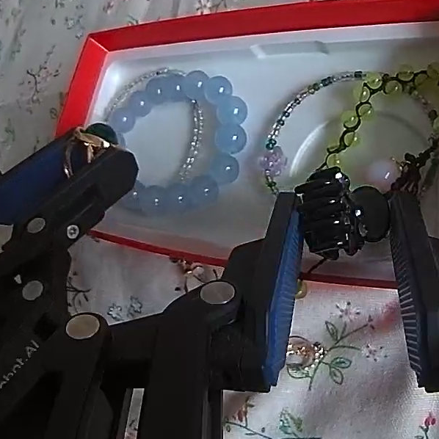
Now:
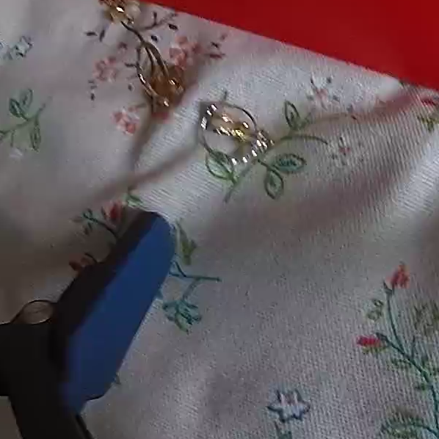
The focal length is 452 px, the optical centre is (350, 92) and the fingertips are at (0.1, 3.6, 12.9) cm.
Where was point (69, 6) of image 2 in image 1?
[153, 270]
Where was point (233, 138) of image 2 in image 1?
[299, 353]
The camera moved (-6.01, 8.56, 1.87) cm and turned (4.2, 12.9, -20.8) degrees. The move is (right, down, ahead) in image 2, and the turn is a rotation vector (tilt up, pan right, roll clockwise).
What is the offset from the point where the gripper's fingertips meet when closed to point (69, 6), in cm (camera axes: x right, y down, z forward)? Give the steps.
Same point in image 1: (153, 270)
Lens distortion: too large to triangulate
Estimated depth ~ 14.3 cm
Right of the camera ~ -10.5 cm
Down from the camera ~ -3.2 cm
Offset = (right, down, depth) - fingertips = (-10.5, -3.2, 14.3) - (0.1, 3.6, 12.9) = (-10.6, -6.8, 1.4) cm
Would the fingertips close on that exact spot? no
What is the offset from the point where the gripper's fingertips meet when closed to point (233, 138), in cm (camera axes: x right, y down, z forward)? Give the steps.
Same point in image 1: (299, 353)
Lens distortion: too large to triangulate
Estimated depth ~ 12.3 cm
Right of the camera = (x - centre x) * depth / focal length = (233 - 350) * 12.3 / 452 = -3.2 cm
Down from the camera = (y - centre y) * depth / focal length = (138 - 92) * 12.3 / 452 = 1.3 cm
Offset = (right, down, depth) - fingertips = (-3.2, 1.3, 12.3) - (0.1, 3.6, 12.9) = (-3.3, -2.3, -0.6) cm
Would the fingertips close on that exact spot? no
